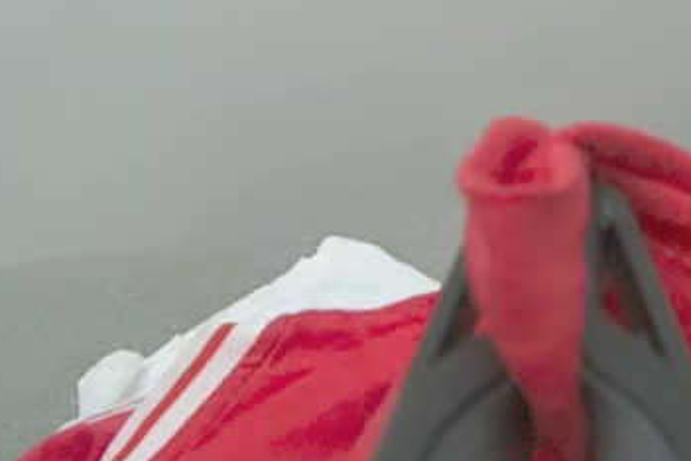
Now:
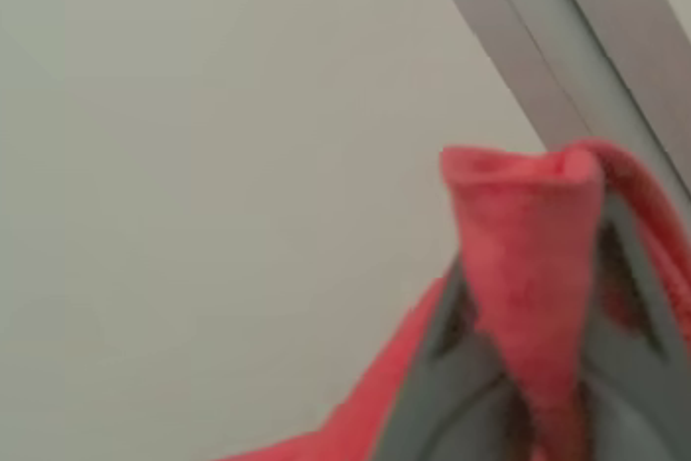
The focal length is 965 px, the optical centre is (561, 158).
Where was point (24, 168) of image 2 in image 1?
out of view
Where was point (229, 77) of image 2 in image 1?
out of view
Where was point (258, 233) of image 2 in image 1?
out of view
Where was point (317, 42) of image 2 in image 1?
out of view
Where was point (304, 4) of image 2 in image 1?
out of view
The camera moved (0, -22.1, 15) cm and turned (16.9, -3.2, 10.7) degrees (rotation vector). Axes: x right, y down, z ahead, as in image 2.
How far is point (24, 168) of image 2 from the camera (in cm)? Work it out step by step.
Match in image 1: out of view, so can't triangulate
Estimated depth ≈ 43.4 cm
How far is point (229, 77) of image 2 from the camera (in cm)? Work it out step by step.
Match in image 1: out of view, so can't triangulate
Estimated depth ≈ 39.3 cm
